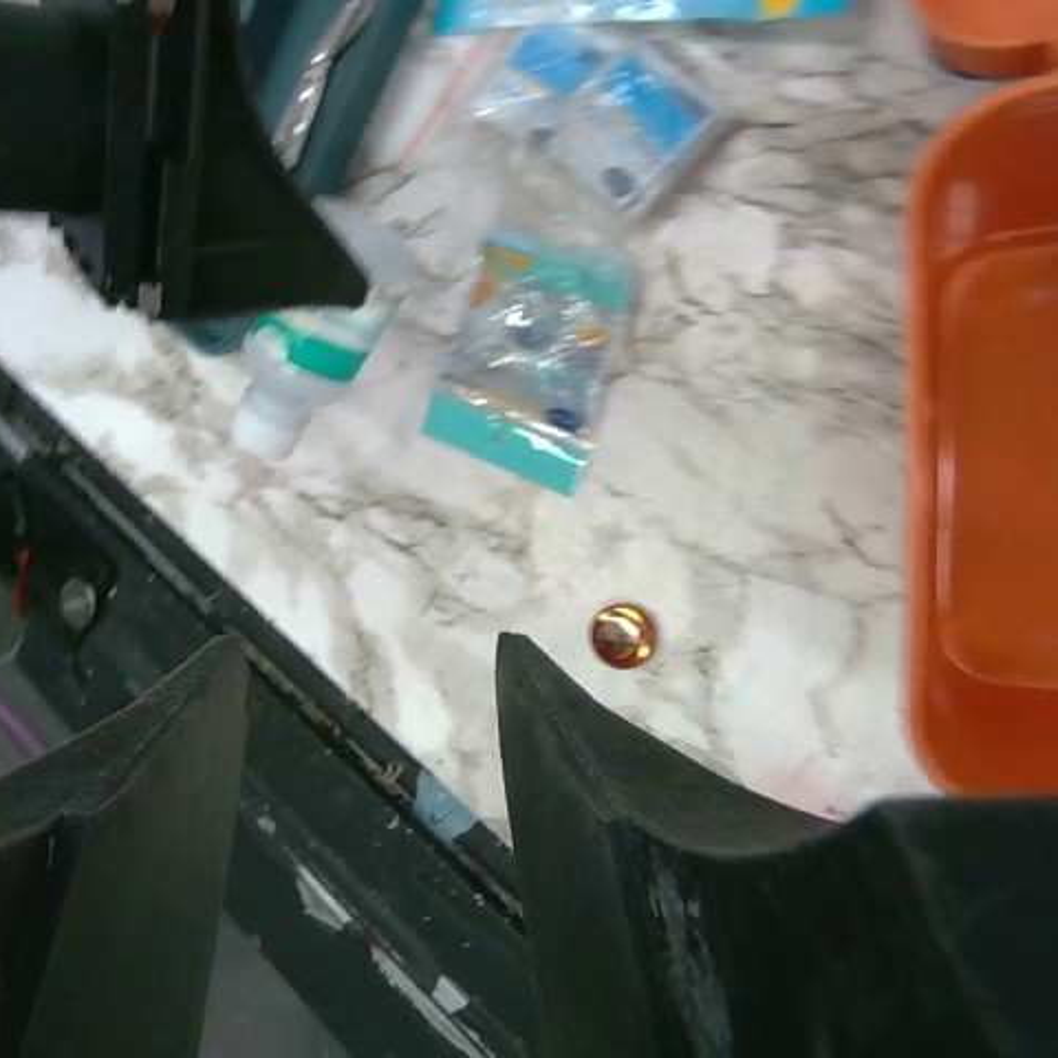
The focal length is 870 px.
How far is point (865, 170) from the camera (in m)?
0.298
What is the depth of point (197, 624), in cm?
48.1
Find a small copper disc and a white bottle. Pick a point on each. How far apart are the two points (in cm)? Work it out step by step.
Small copper disc: at (622, 629), depth: about 34.7 cm
White bottle: at (307, 353), depth: about 31.9 cm
Gap across the image: about 16.2 cm
Depth gap = 34.7 - 31.9 = 2.8 cm
Total distance = sqrt(gap across the image^2 + depth gap^2) = sqrt(16.2^2 + 2.8^2) = 16.4 cm
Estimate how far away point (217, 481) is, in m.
0.464
